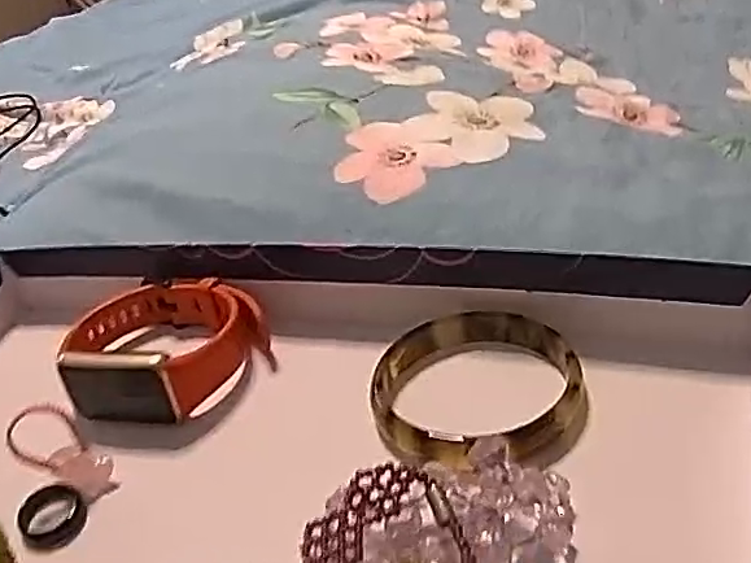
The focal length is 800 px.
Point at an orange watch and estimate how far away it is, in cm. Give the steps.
Pixel: (130, 385)
Opposite edges: (68, 391), (262, 314)
Apparent span = √((262 - 68)² + (391 - 314)²) = 209 px
Actual span ≈ 6.9 cm
Distance from the camera = focal length × actual span / apparent span = 800 × 6.9 / 209 = 26.4 cm
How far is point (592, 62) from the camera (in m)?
0.671
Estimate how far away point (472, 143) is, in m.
0.496
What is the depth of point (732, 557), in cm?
17.6
